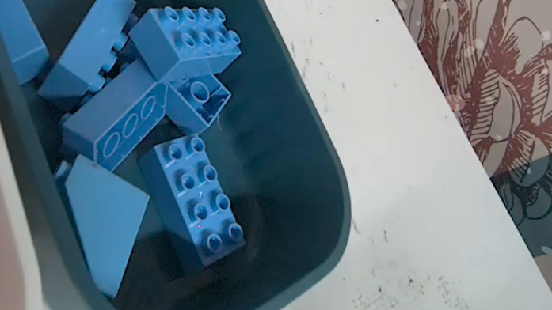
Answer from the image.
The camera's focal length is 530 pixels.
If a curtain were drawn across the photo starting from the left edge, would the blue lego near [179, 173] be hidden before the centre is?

yes

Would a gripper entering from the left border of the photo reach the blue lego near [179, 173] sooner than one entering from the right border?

yes

